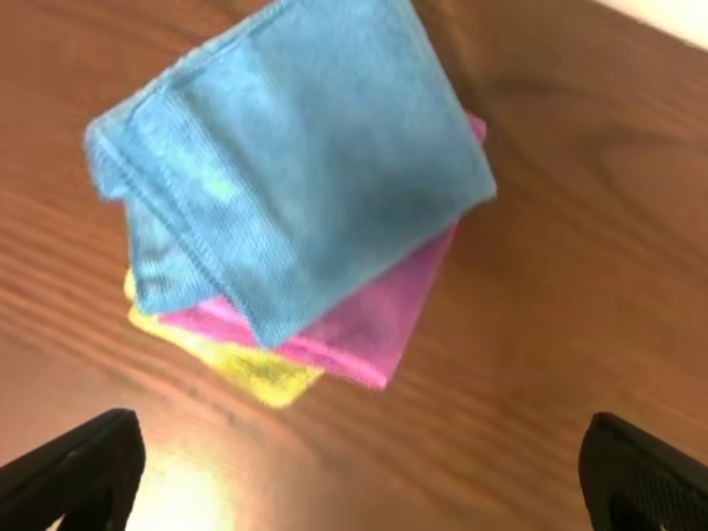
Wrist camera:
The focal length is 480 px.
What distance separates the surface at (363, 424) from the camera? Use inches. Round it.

11 inches

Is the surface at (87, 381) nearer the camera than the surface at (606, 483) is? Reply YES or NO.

NO

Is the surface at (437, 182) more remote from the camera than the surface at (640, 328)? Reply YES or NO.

NO

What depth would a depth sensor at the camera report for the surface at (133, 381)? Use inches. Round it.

11 inches

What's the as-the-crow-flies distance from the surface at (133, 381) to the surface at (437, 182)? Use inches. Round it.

8 inches

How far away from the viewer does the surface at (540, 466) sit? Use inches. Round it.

12 inches

